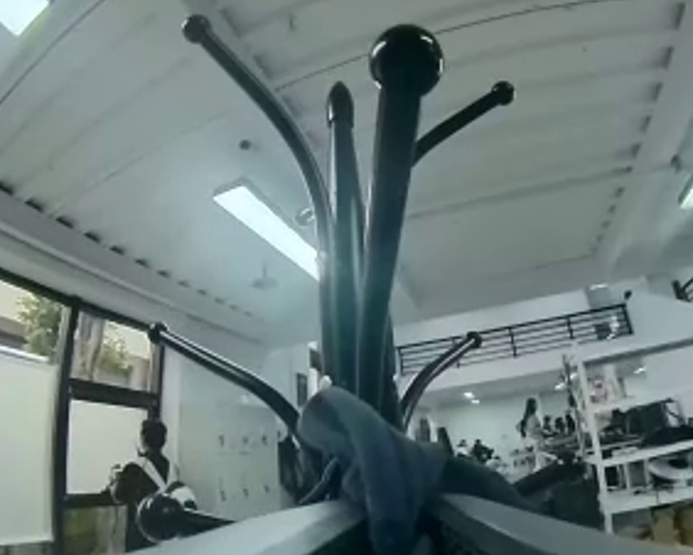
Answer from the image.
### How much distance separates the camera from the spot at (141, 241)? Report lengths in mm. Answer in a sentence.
Relative to the camera, the spot at (141, 241) sits at a depth of 2705 mm.

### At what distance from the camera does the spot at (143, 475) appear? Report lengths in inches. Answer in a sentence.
Measured from the camera, the spot at (143, 475) is 88.0 in away.

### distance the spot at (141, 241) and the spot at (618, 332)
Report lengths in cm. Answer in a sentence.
The vector from the spot at (141, 241) to the spot at (618, 332) has a length of 741.9 cm.

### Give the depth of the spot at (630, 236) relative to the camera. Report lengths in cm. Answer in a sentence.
The z-distance from the camera to the spot at (630, 236) is 247.2 cm.

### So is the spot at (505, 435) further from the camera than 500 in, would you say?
No.

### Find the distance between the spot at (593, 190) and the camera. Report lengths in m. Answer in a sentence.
The range from the camera to the spot at (593, 190) is 2.279 m.

